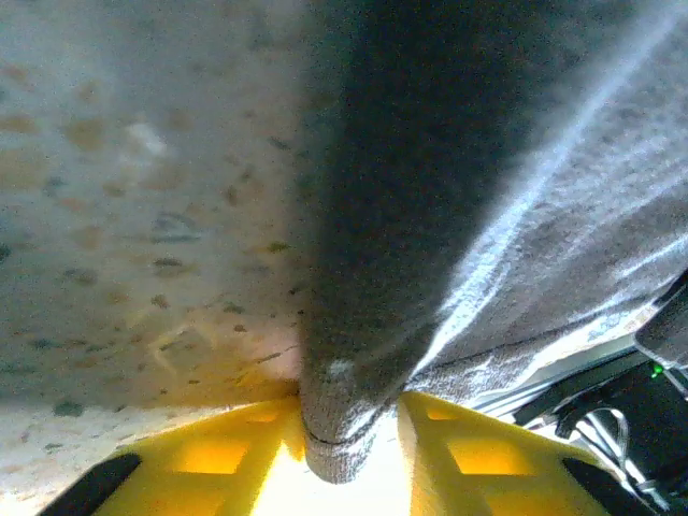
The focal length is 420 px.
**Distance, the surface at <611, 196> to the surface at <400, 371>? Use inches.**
2 in

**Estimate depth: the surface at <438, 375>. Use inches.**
4 in

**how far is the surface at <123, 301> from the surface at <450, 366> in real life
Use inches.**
4 in

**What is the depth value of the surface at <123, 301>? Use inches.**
2 in

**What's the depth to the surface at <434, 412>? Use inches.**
3 in

